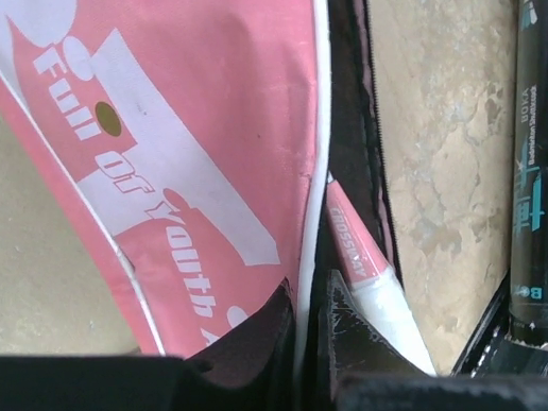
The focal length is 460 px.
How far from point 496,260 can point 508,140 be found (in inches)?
4.17

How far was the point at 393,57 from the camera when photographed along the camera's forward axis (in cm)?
34.6

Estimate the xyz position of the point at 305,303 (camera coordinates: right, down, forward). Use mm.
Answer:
(8, 23, 109)

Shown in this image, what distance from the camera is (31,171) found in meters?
0.281

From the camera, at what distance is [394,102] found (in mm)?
344

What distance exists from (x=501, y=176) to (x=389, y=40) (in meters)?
0.151

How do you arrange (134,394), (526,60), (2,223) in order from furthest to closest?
(526,60) → (2,223) → (134,394)

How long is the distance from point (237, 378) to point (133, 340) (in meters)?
0.240

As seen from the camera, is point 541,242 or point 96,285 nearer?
point 96,285

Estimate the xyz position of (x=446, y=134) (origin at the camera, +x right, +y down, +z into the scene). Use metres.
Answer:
(0.141, -0.058, 0.357)

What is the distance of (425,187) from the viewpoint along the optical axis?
1.146 feet

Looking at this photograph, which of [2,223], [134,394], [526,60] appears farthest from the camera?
[526,60]

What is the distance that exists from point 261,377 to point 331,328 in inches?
1.11

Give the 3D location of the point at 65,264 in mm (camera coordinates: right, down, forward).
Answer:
(-119, 34, 283)

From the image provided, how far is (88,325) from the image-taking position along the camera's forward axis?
0.932 feet

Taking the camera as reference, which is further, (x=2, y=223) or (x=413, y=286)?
(x=413, y=286)

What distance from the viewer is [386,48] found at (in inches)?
13.56

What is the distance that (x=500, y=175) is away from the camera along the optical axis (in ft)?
1.215

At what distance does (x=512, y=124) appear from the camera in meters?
0.377

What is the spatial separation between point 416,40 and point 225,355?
0.337m

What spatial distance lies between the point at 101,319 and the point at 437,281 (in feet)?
0.780

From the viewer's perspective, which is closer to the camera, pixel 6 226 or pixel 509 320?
pixel 6 226

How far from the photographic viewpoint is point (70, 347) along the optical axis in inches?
11.08
